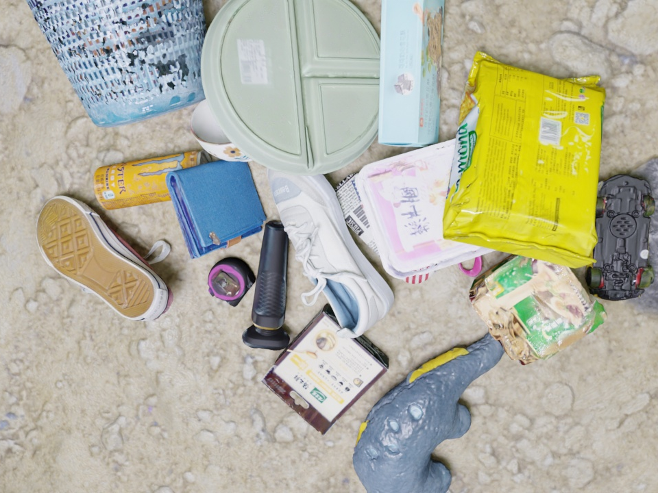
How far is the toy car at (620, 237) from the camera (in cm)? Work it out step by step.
Edges: (633, 176), (615, 301)
Physical size ≈ 15.0 cm
Size in the image = sqrt((633 - 615)^2 + (301 - 176)^2) = 126 px
Focal length ≈ 630 px
Depth = focal length * physical size / size in the image = 630 * 15.0 / 126 = 75.0 cm
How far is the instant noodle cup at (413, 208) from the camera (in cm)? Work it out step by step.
Edges: (400, 154), (440, 269)
Physical size ≈ 14.3 cm
Size in the image = sqrt((440 - 400)^2 + (269 - 154)^2) = 122 px
Depth = focal length * physical size / size in the image = 630 * 14.3 / 122 = 73.8 cm
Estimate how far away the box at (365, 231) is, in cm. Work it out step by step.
Edges: (338, 183), (422, 282)
Physical size ≈ 16.3 cm
Size in the image = sqrt((422 - 338)^2 + (282 - 183)^2) = 130 px
Depth = focal length * physical size / size in the image = 630 * 16.3 / 130 = 79.0 cm
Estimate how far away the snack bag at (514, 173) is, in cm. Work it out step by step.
Edges: (540, 73), (511, 254)
Physical size ≈ 19.8 cm
Size in the image = sqrt((540 - 511)^2 + (254 - 73)^2) = 183 px
Depth = focal length * physical size / size in the image = 630 * 19.8 / 183 = 68.2 cm
